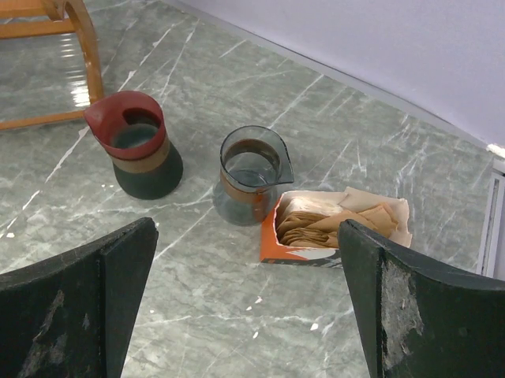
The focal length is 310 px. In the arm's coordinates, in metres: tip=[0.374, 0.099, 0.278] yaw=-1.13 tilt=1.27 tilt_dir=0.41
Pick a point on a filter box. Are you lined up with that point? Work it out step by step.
Filter box: at (274, 239)
Where the gripper would land if lowered vertically: (231, 277)
Gap right in the picture ≈ 0.037 m
Gap up in the picture ≈ 0.027 m
Picture right, in the arm's axes = (cos(yaw), sin(yaw)) = (cos(-1.13), sin(-1.13)) = (0.427, -0.904)
Picture up, in the arm's axes = (-sin(yaw), cos(yaw)) = (0.904, 0.427)
Move = gap right × picture right + gap up × picture up = 0.037 × (0.427, -0.904) + 0.027 × (0.904, 0.427) = (0.040, -0.022) m
New position = tip + move = (0.374, 0.099) + (0.040, -0.022) = (0.414, 0.077) m
Length of the move = √(0.040² + (-0.022)²) = 0.046 m
Lined up (within 0.02 m)? 0.046 ≥ 0.02, so no
